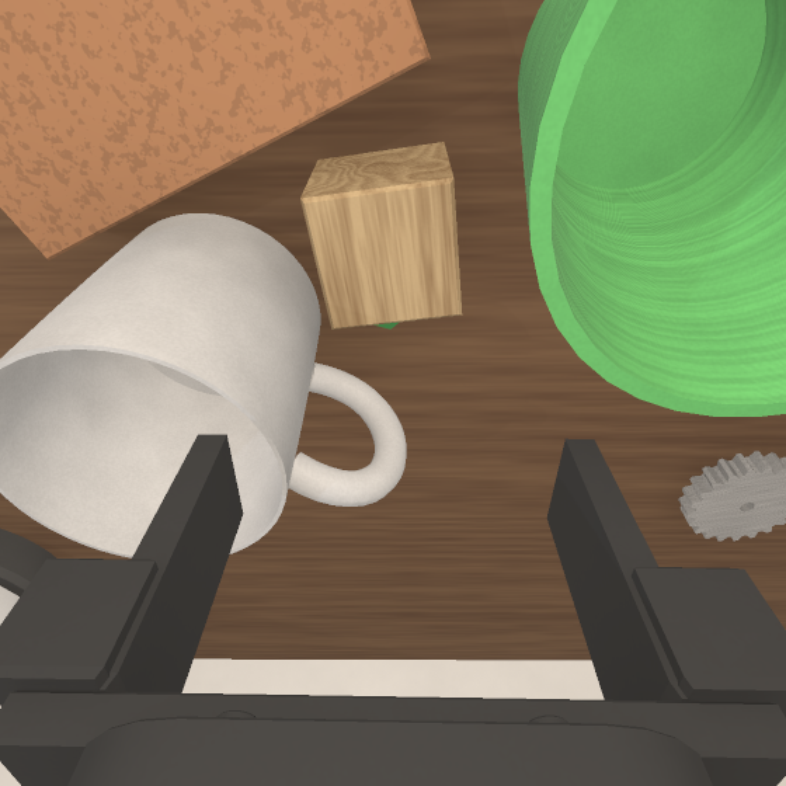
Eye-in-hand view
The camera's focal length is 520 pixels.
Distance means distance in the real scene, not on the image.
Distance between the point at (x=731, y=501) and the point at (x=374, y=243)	196 mm
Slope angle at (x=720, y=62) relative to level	0 degrees
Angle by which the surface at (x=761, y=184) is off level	81 degrees
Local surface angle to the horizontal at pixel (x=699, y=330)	81 degrees
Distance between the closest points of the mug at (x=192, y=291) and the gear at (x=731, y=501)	140 mm
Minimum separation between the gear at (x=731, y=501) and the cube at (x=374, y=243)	148 mm
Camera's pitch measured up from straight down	38 degrees
